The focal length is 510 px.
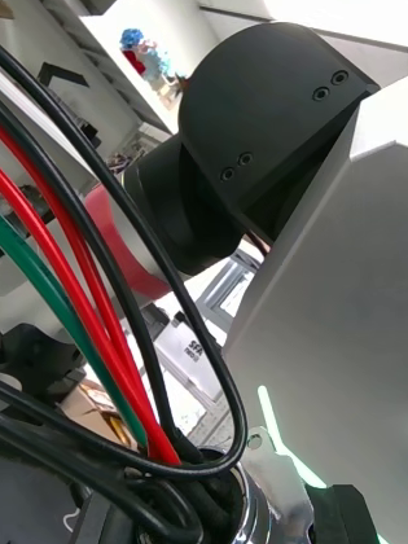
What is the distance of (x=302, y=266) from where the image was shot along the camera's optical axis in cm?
17.4

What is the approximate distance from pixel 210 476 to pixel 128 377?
0.022m

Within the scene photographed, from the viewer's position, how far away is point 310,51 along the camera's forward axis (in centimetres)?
26.2

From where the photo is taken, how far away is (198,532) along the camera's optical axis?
83 millimetres

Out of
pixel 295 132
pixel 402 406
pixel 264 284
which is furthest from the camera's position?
pixel 295 132

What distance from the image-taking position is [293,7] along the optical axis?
2671 millimetres

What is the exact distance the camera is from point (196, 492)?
87mm

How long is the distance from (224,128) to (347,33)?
8.722ft

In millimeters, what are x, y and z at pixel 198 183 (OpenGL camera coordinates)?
(-3, 54, -312)

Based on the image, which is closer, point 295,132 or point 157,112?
point 295,132

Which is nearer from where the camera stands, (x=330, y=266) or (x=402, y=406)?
(x=402, y=406)

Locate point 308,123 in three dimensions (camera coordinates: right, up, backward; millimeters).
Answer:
(52, 74, -250)

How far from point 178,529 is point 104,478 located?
0.015 metres

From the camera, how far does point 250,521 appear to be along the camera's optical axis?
0.087m

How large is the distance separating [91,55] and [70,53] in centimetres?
12.0

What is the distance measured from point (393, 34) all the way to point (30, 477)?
9.069 feet

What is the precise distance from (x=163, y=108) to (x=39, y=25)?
791 millimetres

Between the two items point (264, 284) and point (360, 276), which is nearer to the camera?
point (360, 276)

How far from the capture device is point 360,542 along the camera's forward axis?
0.282 ft

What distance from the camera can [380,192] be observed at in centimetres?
15.9

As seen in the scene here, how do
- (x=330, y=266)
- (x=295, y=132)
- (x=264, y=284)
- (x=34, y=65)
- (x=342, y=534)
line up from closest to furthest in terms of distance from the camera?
(x=342, y=534) < (x=330, y=266) < (x=264, y=284) < (x=295, y=132) < (x=34, y=65)

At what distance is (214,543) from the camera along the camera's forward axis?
85 mm

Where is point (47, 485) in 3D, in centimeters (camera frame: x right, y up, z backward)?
(-78.3, -107.1, -258.4)
